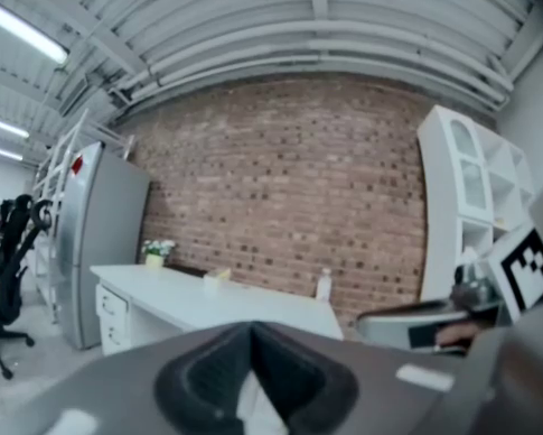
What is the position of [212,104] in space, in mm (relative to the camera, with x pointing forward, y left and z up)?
(1375, 514, 1060)

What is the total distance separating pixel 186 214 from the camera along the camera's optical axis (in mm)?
1184

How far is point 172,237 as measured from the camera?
116.7 centimetres

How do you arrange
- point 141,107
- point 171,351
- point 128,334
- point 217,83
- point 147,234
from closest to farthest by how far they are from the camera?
point 171,351, point 128,334, point 147,234, point 217,83, point 141,107

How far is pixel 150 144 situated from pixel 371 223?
6.750ft

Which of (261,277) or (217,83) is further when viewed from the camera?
(217,83)

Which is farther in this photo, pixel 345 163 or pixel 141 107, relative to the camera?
pixel 141 107

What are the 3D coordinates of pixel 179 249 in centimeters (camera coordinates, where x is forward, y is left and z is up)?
(113.6, 68.9, -23.2)

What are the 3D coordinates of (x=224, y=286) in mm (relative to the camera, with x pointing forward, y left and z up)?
(855, 256, -380)

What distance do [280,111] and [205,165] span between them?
711 mm

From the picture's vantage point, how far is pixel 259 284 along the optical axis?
989mm

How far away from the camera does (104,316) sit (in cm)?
52.7

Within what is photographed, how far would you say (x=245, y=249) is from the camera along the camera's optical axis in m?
1.050

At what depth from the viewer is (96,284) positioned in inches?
29.73

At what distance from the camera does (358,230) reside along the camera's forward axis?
96.1 cm

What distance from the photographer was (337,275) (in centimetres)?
92.8

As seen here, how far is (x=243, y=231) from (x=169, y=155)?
103.4cm

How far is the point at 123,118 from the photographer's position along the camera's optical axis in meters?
1.733

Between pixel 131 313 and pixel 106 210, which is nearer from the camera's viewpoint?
pixel 131 313

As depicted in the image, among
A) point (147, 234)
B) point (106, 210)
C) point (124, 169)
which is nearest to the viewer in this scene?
point (106, 210)

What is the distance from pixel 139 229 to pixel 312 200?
4.527ft

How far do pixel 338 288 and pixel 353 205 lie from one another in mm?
497

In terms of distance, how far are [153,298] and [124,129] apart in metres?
2.415
